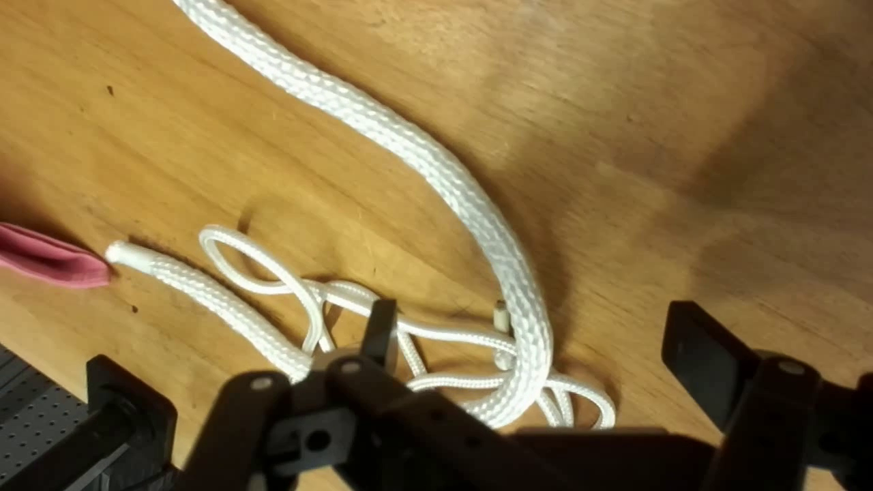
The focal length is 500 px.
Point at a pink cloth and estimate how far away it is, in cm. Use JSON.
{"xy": [43, 258], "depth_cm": 31.6}
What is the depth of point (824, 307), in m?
0.165
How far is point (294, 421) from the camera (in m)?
0.109
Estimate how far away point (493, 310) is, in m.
0.213
